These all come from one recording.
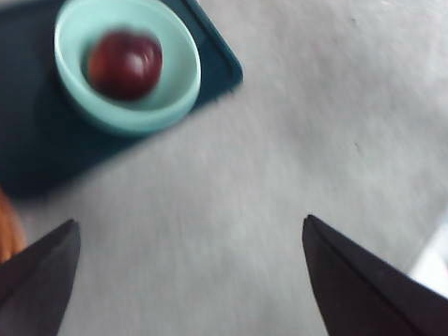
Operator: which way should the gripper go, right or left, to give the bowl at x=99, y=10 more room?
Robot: right
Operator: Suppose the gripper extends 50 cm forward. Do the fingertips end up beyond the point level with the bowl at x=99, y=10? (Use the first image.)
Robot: yes
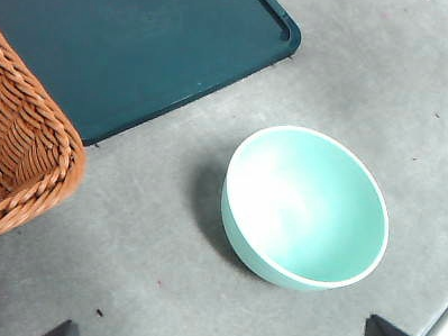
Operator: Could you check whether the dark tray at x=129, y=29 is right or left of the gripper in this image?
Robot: left
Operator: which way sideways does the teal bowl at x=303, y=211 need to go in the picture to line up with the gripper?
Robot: left
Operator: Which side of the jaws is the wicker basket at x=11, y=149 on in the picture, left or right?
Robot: left
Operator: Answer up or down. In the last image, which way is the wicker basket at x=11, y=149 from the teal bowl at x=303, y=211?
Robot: up
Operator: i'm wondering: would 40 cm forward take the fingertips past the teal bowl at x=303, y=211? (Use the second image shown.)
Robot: yes
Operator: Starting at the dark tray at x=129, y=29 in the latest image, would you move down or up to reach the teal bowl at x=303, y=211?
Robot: down
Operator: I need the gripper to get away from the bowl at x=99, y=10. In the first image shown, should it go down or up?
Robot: down
